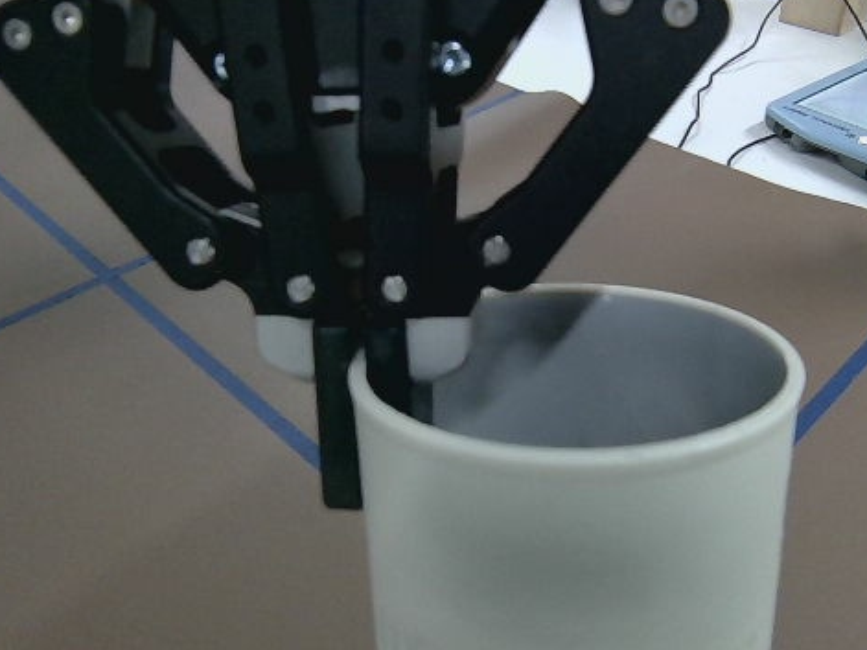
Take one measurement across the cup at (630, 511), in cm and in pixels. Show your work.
Actual size ≈ 8.2 cm
Endpoints: (365, 511), (785, 511)
Size in pixels = 785 − 365 = 420 px
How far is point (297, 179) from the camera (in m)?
0.15
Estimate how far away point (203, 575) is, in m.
0.38
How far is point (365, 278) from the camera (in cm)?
16.2
